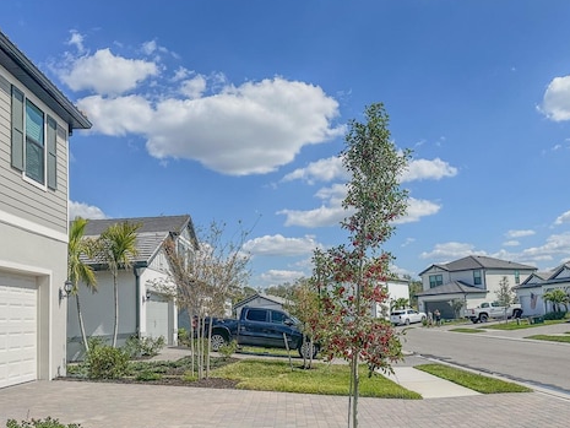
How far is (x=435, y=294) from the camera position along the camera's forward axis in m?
70.0

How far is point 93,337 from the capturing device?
19704 mm

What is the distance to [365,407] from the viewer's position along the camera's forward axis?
412 inches

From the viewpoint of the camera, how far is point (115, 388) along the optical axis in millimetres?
12068

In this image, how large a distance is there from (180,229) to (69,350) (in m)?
10.0

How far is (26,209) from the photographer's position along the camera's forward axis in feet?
41.3

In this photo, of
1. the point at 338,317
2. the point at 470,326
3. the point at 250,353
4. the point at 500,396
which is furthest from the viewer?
the point at 470,326

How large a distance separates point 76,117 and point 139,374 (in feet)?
21.4

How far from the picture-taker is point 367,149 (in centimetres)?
595

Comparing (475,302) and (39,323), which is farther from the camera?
(475,302)

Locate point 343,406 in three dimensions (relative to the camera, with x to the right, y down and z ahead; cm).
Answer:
(101, 331, 1052)

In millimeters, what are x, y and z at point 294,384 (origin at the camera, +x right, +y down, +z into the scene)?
(200, 3532, 12671)

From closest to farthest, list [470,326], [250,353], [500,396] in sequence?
[500,396] → [250,353] → [470,326]

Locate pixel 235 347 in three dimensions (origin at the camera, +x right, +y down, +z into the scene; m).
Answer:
(-1.65, 4.47, 20.38)

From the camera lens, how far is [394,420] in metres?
9.33

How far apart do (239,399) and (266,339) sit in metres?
11.7

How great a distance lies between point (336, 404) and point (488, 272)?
64296mm

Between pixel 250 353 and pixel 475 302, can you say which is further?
pixel 475 302

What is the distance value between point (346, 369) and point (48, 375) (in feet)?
26.2

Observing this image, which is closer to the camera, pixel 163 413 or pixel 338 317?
pixel 338 317

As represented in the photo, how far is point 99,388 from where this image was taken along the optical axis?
1212 centimetres

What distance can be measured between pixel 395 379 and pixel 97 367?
22.9 feet

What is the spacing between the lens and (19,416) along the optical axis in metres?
8.94
